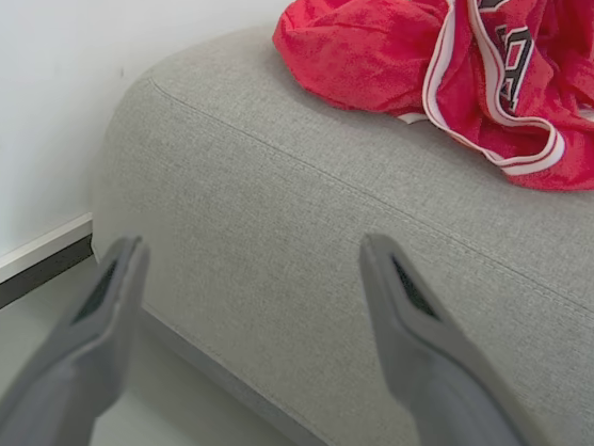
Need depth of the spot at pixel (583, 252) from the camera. Estimated at 36.5 centimeters.
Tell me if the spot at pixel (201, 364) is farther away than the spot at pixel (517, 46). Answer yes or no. Yes.
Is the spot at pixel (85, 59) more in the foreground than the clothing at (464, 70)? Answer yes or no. No.
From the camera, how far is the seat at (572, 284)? Around 35.4 centimeters.
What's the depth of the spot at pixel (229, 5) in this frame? Roughly 71.1 centimeters from the viewpoint.
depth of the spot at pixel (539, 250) That's 36.4 centimeters.
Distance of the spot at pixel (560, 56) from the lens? Somewhere near 41.5 centimeters.
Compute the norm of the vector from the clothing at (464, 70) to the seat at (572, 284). I'd say 16.2 centimeters.
